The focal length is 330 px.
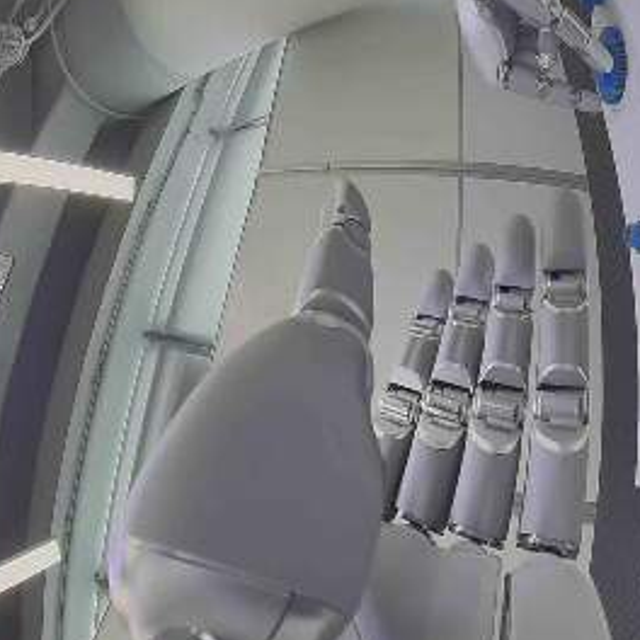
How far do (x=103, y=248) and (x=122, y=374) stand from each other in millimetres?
585

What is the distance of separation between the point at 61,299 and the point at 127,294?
15.18 inches

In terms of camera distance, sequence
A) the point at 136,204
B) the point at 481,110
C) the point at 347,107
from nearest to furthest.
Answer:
the point at 481,110
the point at 347,107
the point at 136,204

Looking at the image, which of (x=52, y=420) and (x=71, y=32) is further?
(x=52, y=420)

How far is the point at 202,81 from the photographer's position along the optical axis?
1902 mm

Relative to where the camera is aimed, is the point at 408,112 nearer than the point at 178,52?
Yes

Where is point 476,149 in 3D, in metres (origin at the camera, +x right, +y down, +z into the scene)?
(0.526, -0.466, 0.989)

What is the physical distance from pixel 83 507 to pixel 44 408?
1.670 feet

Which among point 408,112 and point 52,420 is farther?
point 52,420

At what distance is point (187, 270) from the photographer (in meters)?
1.872

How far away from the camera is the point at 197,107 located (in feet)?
6.283

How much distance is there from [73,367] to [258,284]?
44.66 inches

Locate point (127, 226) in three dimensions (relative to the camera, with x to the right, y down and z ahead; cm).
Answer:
(-103.4, -40.4, 158.1)

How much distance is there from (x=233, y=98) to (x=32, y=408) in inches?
79.12

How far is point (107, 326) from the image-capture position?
1576 millimetres

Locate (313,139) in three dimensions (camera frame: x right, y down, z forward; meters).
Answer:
(-0.027, -0.588, 1.270)

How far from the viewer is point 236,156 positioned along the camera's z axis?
193.5cm

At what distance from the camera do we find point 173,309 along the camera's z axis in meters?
1.853

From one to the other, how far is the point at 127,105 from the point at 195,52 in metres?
0.570

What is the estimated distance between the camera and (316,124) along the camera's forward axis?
1282 mm

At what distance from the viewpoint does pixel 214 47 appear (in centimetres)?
136.1

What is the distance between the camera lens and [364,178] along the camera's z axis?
1.133 m

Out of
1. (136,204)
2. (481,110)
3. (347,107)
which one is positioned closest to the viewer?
(481,110)
